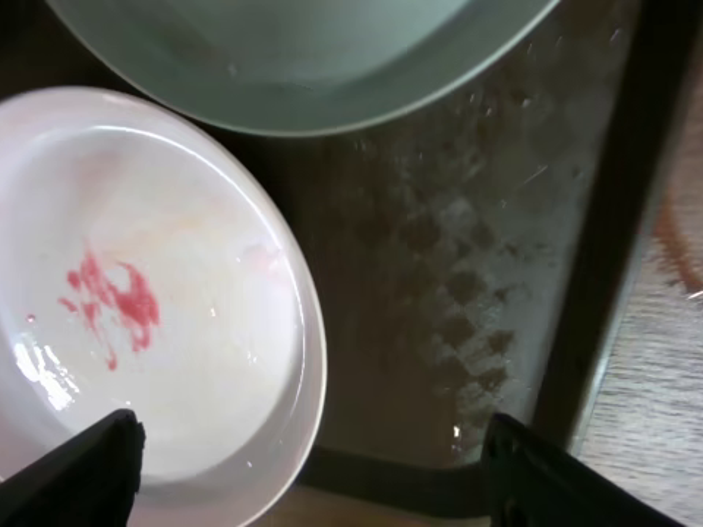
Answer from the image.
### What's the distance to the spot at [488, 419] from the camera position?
around 18.7 centimeters

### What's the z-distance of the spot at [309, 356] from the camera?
around 18.1 centimeters

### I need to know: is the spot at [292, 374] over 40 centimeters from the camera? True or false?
false

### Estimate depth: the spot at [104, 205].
around 18.3 centimeters

